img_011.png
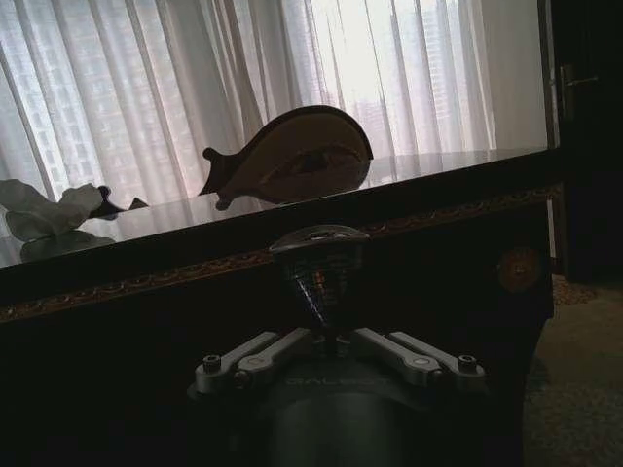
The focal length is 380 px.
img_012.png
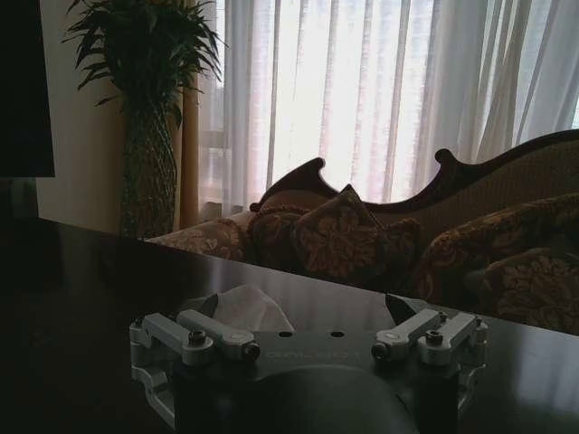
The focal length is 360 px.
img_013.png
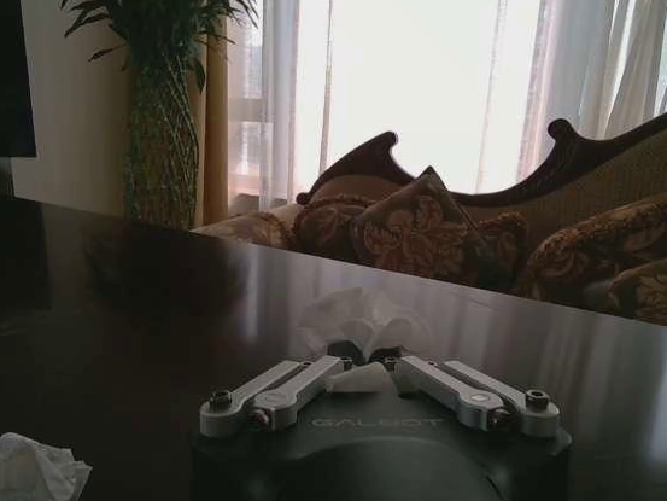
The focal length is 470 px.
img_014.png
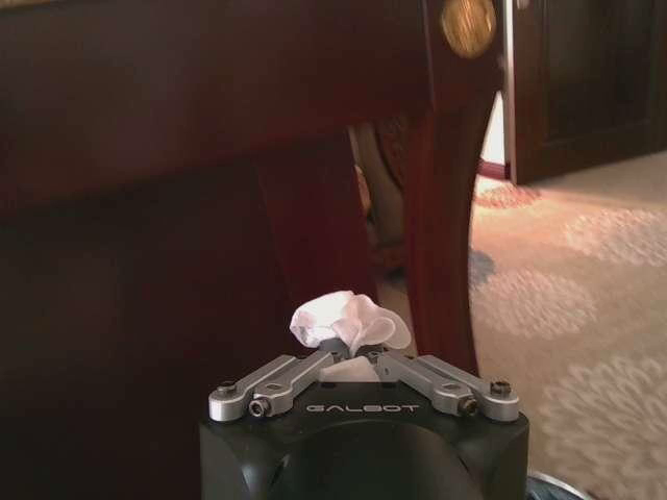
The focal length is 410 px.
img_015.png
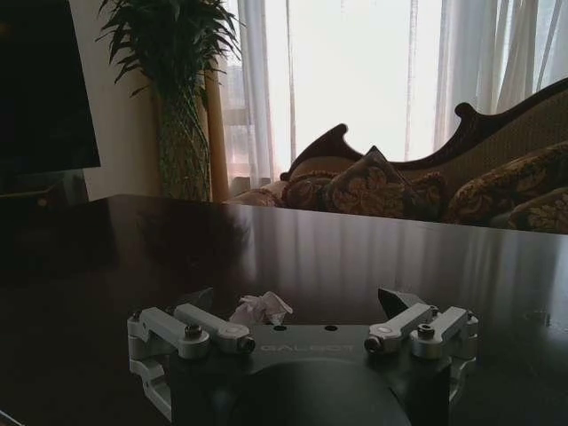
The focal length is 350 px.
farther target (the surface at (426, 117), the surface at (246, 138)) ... surface at (246, 138)
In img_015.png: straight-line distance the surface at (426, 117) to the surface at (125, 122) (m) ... 2.08
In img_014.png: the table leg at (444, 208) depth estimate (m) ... 0.43
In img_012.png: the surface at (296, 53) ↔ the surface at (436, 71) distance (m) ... 0.84
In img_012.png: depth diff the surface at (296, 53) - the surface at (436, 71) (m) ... 0.29
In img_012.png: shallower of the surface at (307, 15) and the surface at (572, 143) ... surface at (572, 143)
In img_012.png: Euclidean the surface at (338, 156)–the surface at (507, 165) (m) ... 1.02
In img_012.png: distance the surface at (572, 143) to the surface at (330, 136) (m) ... 1.23
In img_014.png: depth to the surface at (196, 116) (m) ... 0.27
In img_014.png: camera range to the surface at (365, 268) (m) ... 0.88
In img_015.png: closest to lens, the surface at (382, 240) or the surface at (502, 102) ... surface at (382, 240)
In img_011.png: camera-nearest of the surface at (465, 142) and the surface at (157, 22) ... surface at (157, 22)
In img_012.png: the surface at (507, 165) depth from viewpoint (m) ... 1.34
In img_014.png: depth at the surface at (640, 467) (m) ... 0.70
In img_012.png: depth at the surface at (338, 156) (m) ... 2.20
